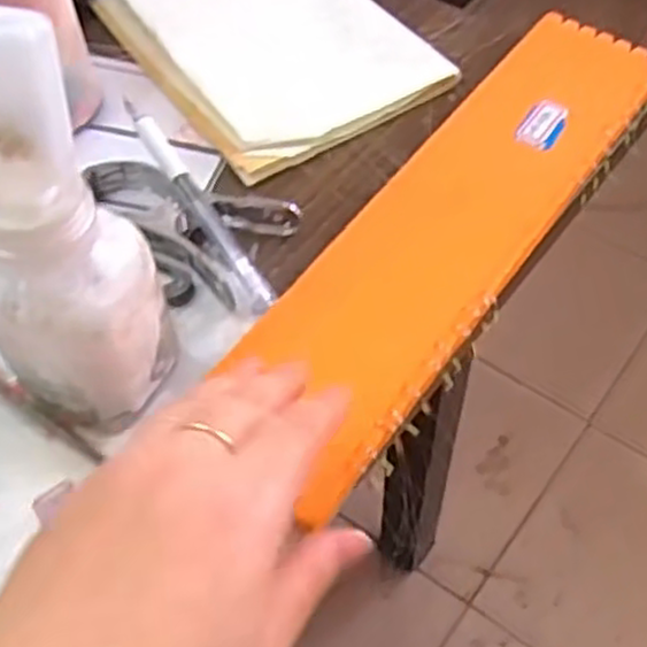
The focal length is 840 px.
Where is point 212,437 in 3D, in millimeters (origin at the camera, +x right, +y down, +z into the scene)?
(-34, 35, 255)

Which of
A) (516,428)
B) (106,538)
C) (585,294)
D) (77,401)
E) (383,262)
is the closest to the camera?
(106,538)

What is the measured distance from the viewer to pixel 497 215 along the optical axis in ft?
1.38

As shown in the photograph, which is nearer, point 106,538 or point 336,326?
point 106,538

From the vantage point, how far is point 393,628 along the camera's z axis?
97.4 centimetres

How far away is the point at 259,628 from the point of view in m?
0.23

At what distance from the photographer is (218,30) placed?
0.52m

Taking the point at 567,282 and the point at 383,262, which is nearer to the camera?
the point at 383,262

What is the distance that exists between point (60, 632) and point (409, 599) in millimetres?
837

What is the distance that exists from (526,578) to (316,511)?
2.429 ft

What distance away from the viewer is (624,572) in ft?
3.23

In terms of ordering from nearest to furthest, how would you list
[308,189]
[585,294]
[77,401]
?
[77,401] → [308,189] → [585,294]

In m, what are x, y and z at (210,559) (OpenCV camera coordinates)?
(-0.030, 0.063, 0.222)

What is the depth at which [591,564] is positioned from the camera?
3.259 feet

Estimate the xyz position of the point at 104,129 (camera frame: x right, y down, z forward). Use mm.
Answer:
(-128, -113, 497)

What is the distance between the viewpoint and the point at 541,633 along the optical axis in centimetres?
96.3

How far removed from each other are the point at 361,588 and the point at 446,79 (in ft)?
2.26

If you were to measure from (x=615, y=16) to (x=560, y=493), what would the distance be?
101.7 cm

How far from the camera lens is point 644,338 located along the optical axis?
1.19 m

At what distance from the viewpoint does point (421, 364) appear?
375 millimetres

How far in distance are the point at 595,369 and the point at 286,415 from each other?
102.7cm

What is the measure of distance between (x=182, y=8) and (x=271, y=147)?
0.13 m

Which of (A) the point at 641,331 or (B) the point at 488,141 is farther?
(A) the point at 641,331
